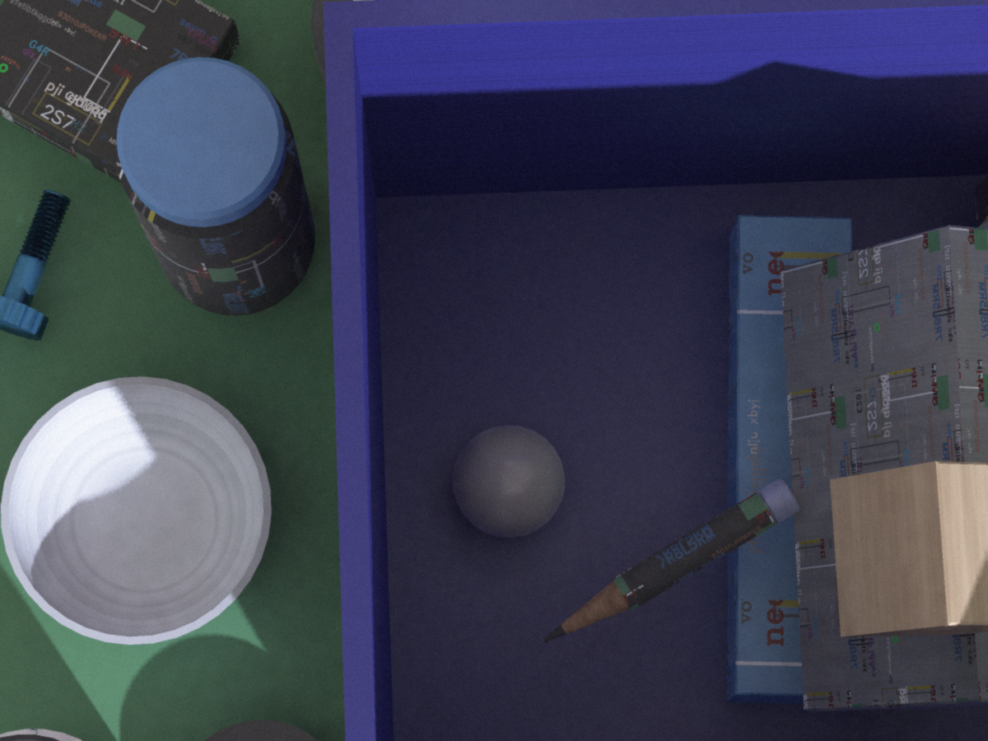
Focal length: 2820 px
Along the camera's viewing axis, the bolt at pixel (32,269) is 109.5 centimeters out.
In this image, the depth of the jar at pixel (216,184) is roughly 96.4 centimeters.
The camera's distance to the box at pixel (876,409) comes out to 99.1 centimeters.
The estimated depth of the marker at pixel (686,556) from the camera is 101.6 centimeters.
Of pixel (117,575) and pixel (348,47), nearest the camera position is pixel (348,47).
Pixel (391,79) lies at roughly 96.2 centimeters from the camera.
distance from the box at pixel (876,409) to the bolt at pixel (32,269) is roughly 33.4 centimeters
